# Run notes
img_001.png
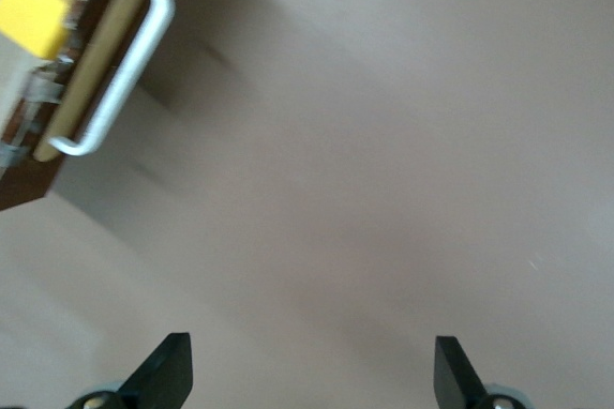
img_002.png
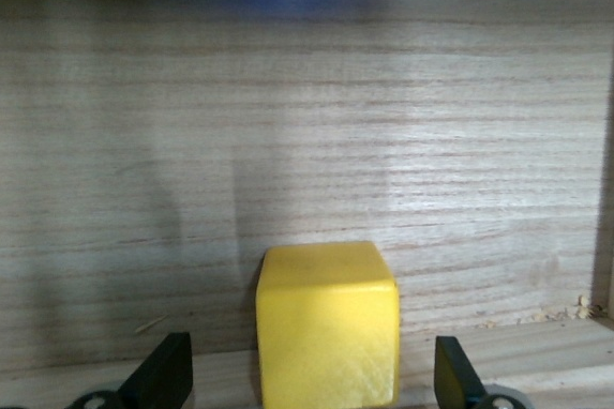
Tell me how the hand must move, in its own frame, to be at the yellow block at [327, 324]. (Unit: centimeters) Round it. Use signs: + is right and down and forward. (+0, -2, -2)
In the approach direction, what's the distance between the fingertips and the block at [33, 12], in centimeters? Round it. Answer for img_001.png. 18
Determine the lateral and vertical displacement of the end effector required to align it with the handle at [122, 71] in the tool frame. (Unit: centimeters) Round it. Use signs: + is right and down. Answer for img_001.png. (-18, -14)
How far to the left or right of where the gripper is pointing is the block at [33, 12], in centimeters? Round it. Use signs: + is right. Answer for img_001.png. -23
